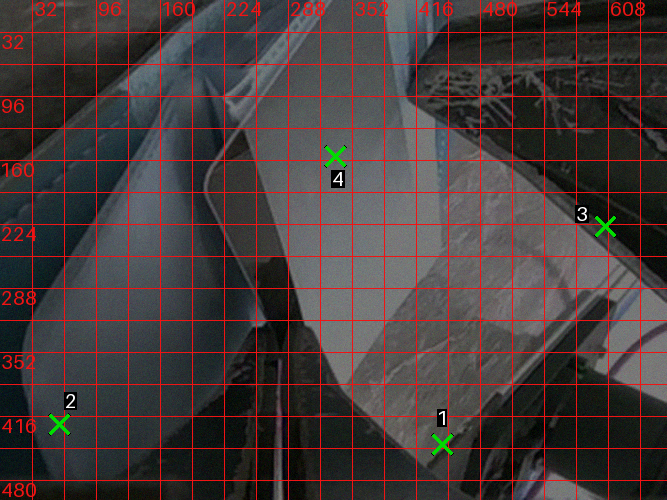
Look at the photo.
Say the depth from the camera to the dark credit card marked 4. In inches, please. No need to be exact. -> 6 in
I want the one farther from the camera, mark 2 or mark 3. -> mark 3
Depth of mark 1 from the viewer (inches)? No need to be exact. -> 13 in
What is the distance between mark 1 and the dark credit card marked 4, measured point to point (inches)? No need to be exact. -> 8 in
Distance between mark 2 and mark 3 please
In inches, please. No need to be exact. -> 4 in
